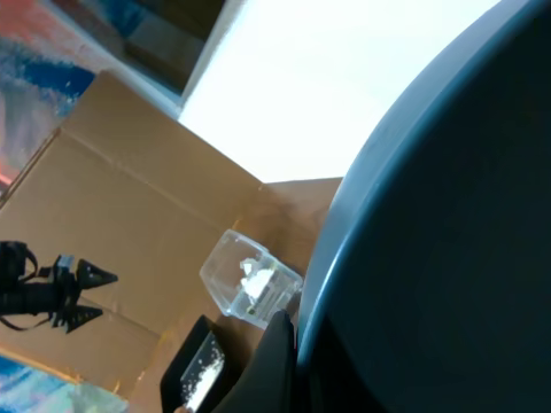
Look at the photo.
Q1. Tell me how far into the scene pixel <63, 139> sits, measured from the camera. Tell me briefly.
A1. The z-distance from the camera to pixel <63, 139> is 111.2 cm.

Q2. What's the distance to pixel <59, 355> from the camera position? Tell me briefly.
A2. Pixel <59, 355> lies at roughly 112.8 cm from the camera.

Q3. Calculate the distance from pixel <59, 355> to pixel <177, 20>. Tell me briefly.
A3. As the crow flies, pixel <59, 355> to pixel <177, 20> is 107.9 cm.

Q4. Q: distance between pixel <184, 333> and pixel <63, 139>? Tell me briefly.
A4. The vector from pixel <184, 333> to pixel <63, 139> has a length of 66.7 cm.

